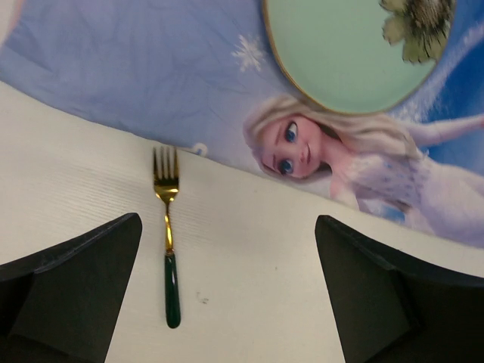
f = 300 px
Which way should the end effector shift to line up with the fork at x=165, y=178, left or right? Left
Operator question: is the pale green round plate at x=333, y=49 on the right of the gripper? Yes
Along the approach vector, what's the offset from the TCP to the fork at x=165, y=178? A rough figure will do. 10 centimetres
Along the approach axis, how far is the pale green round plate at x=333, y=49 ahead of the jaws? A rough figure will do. 20 centimetres
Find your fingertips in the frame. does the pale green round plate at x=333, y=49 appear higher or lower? Higher
